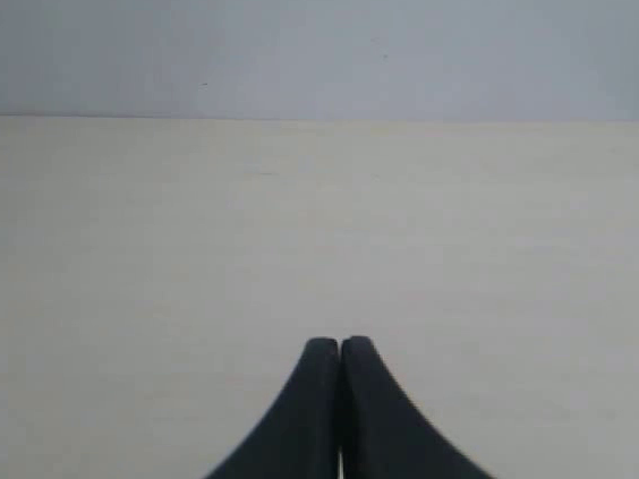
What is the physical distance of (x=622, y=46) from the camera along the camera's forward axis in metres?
0.628

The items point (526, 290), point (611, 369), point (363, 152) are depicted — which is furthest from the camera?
point (363, 152)

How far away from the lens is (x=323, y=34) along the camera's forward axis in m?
0.625

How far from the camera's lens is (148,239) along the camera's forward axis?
0.465 metres

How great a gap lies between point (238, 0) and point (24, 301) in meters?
0.384

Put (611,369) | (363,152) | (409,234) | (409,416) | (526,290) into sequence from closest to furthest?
(409,416) → (611,369) → (526,290) → (409,234) → (363,152)

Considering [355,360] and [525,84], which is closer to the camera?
[355,360]

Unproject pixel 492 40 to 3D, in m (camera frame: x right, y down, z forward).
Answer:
(0.196, -0.226, 0.626)

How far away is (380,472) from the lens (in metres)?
0.070

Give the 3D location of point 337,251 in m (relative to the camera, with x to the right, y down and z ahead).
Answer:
(0.014, 0.010, 0.456)

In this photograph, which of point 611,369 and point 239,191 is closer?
point 611,369

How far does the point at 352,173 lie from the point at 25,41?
404 mm

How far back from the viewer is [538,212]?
0.513 meters

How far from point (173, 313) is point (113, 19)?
39.2cm

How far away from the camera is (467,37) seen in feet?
2.050

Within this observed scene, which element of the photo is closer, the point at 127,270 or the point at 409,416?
the point at 409,416

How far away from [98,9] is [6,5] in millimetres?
98

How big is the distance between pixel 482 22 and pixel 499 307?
14.29 inches

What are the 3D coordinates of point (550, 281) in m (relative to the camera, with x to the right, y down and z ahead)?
(0.178, 0.032, 0.431)

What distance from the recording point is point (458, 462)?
0.073 meters

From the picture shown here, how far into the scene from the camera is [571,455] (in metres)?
0.307

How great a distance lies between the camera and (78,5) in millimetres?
612

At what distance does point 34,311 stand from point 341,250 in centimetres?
22.7
